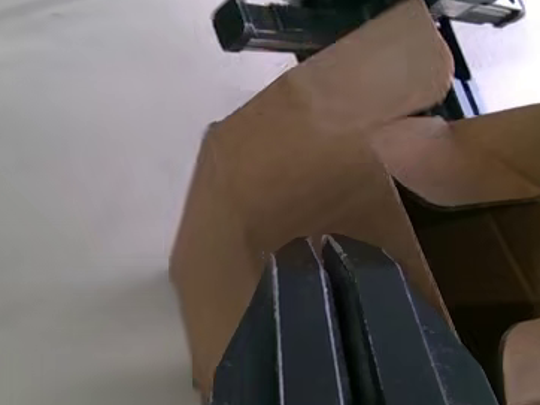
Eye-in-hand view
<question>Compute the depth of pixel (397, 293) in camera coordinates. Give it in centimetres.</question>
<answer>Approx. 7.4 cm.</answer>
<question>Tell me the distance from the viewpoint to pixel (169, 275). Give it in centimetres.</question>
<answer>Approx. 18.1 cm.</answer>
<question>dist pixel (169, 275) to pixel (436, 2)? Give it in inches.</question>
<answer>Approx. 4.4 in.</answer>
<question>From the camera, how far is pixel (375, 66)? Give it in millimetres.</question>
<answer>Approx. 122 mm.</answer>
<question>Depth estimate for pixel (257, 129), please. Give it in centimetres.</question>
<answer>Approx. 12.6 cm.</answer>
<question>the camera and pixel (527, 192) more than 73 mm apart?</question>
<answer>Yes.</answer>
